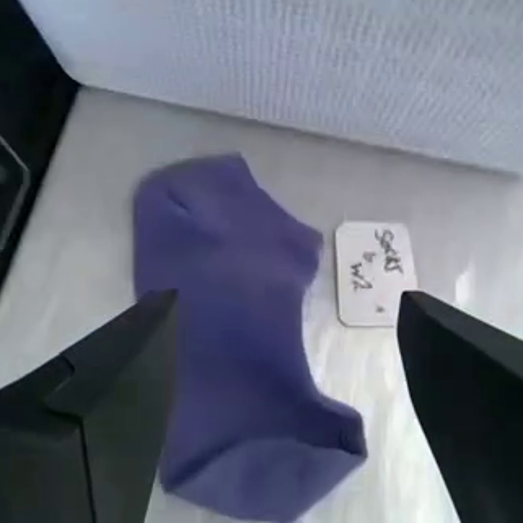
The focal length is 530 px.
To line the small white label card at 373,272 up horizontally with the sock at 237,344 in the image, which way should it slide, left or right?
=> left
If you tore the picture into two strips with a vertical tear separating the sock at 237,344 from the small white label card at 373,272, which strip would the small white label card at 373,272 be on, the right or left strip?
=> right
